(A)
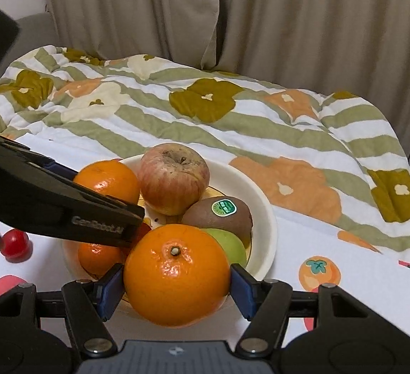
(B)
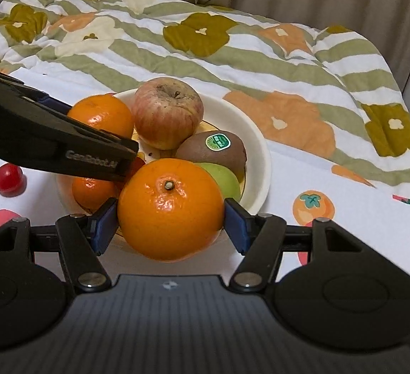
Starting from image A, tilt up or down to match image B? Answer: down
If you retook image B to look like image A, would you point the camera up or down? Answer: up
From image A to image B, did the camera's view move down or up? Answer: down
